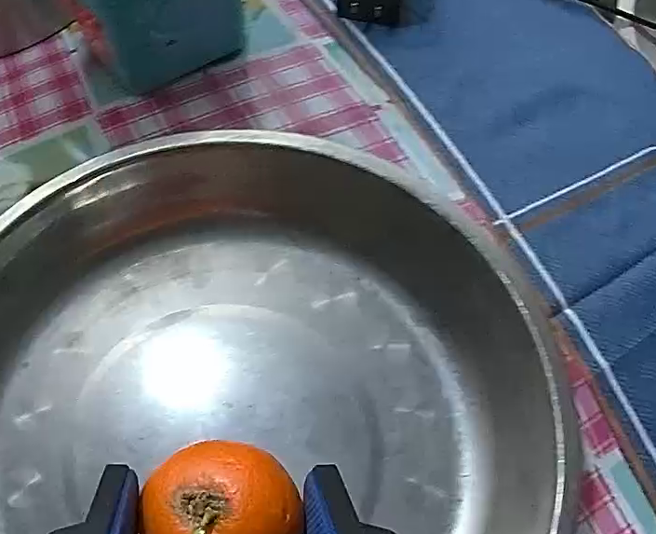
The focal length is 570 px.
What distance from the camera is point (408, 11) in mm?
318

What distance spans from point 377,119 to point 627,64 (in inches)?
7.56

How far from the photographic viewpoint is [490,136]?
0.270 metres

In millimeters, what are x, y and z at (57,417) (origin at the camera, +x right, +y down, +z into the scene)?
(-99, 55, 187)

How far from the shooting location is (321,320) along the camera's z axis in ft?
0.703

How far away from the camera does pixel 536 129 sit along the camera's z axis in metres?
0.277

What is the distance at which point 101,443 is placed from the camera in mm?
185

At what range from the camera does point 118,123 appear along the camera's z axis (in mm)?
260

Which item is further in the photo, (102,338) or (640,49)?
(640,49)

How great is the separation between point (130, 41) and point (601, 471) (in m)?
0.270

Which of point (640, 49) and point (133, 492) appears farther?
point (640, 49)

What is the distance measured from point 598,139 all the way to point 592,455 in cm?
16.7

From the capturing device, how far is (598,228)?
0.818ft

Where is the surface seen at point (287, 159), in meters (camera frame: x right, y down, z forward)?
(-0.014, -0.041, 0.214)

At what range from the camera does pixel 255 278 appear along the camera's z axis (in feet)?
0.724

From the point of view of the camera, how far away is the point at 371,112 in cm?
27.2

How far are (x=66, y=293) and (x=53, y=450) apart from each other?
0.206 ft

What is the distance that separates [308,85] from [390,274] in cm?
11.7

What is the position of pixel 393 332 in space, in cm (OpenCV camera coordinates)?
(2.5, 2.4, 21.2)

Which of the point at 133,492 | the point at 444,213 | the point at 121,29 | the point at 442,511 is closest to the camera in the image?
the point at 133,492

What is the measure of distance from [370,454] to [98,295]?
0.121m

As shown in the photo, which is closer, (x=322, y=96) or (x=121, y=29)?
(x=121, y=29)

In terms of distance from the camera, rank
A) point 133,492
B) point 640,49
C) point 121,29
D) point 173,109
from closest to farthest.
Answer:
point 133,492
point 121,29
point 173,109
point 640,49
